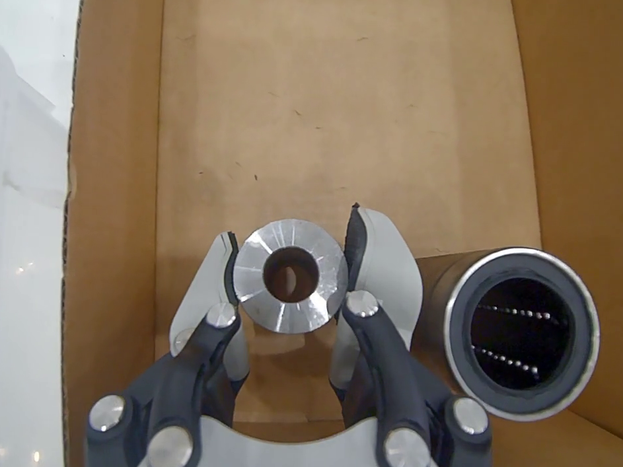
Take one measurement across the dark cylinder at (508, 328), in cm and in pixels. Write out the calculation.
Physical size: about 5.0 cm
Endpoints: (508, 248), (508, 418)
Size in pixels = 418 - 248 = 170 px
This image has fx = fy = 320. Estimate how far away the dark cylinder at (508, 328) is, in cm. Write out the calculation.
Depth = focal length * physical size / size in pixels = 320 * 5.0 / 170 = 9.4 cm
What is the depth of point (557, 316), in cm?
9.9
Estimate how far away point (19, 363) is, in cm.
15.3
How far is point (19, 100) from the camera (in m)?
0.165
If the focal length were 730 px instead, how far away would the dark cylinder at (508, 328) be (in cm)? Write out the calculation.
Depth = focal length * physical size / size in pixels = 730 * 5.0 / 170 = 21.5 cm
